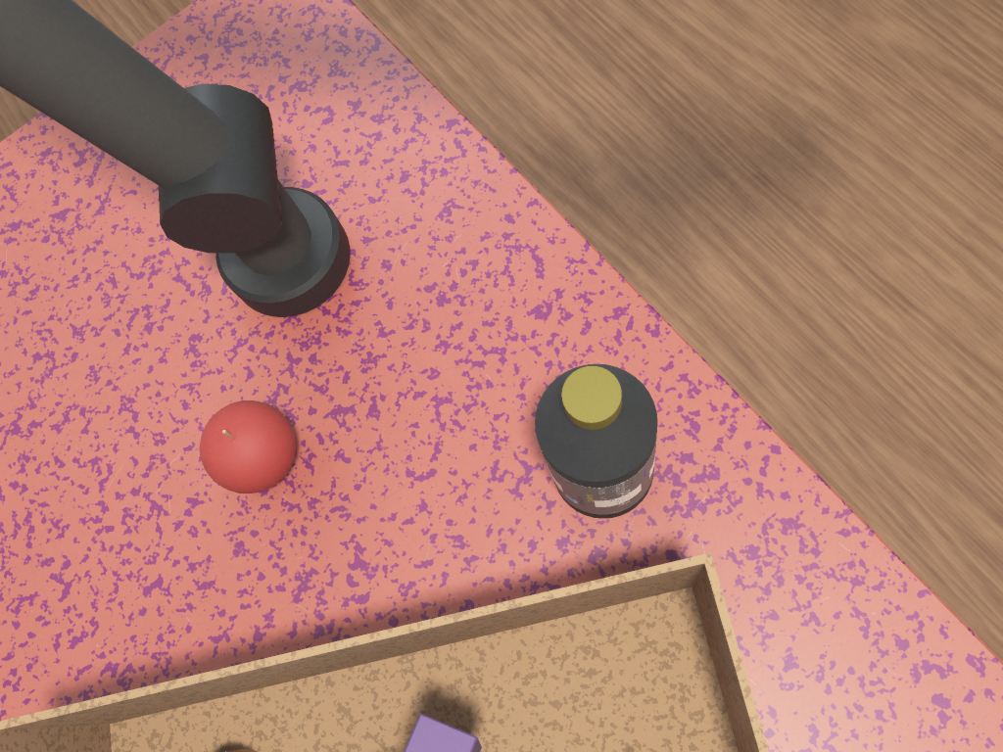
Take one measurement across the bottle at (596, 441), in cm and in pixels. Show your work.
Real span ≈ 6.4 cm
Edges: (538, 441), (655, 441)
Span in pixels = 655 - 538 = 117 px
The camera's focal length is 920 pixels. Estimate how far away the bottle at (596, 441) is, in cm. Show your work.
Depth = focal length × real span / span in pixels = 920 × 6.4 / 117 = 50.3 cm
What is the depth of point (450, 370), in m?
0.654
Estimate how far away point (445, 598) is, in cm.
60.3
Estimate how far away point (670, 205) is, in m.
1.425
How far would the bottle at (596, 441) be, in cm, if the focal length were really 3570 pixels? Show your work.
Depth = focal length × real span / span in pixels = 3570 × 6.4 / 117 = 195.3 cm
